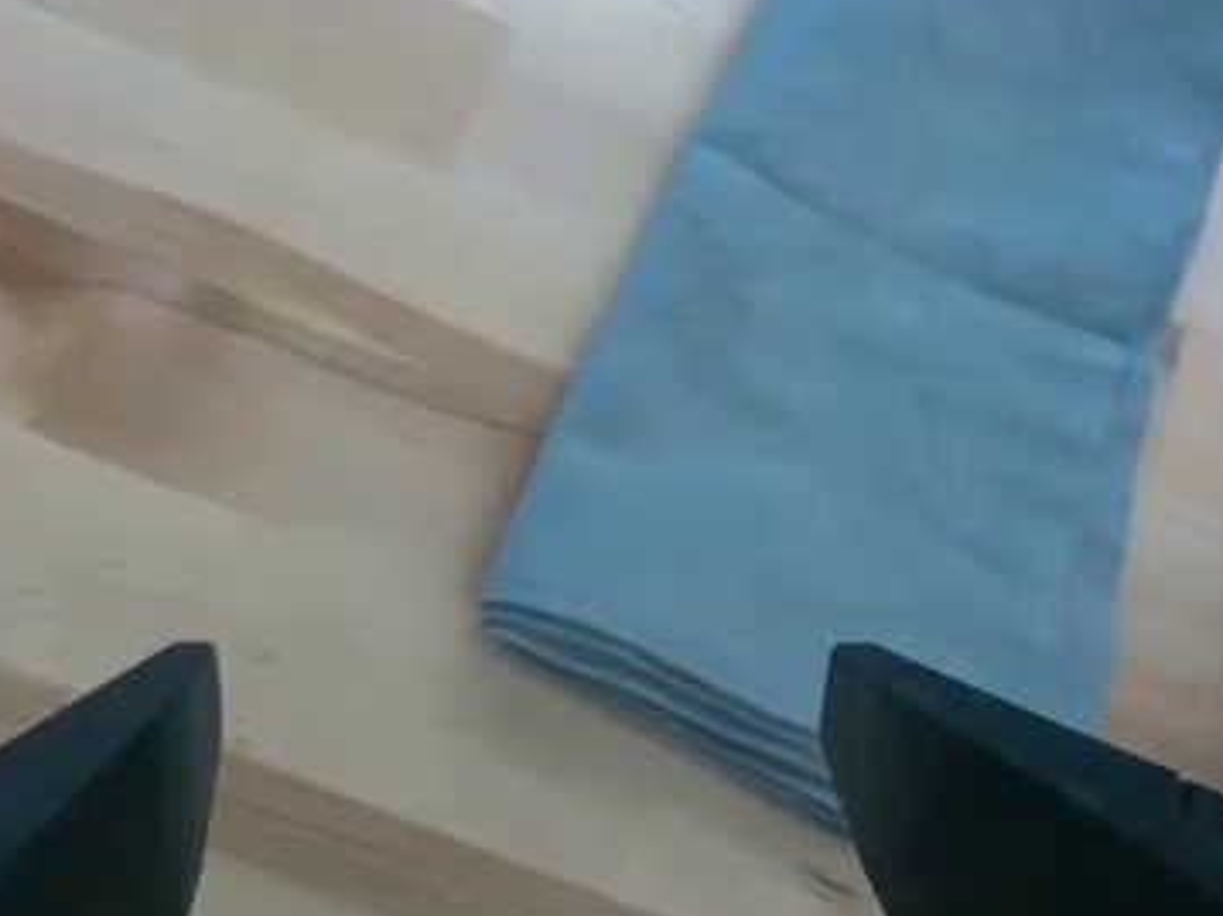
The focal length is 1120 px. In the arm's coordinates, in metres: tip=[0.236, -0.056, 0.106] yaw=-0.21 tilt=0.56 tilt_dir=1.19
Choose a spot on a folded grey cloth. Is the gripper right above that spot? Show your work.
Folded grey cloth: at (934, 299)
Going straight down, the gripper lands at: (443, 707)
Gap right in the image ~ 0.112 m
Gap up in the image ~ 0.092 m
Image right, in the arm's axes = (cos(yaw), sin(yaw)) = (cos(-0.21), sin(-0.21)) = (0.978, -0.208)
Image up, in the arm's axes = (-sin(yaw), cos(yaw)) = (0.208, 0.978)
Move = gap right * image right + gap up * image up = 0.112 * (0.978, -0.208) + 0.092 * (0.208, 0.978) = (0.129, 0.067) m
Target = tip + move = (0.236, -0.056) + (0.129, 0.067) = (0.365, 0.011) m
Distance to move = sqrt(0.129**2 + 0.067**2) = 0.145 m
Lined up (within 0.02 m)? 0.145 >= 0.02, so no
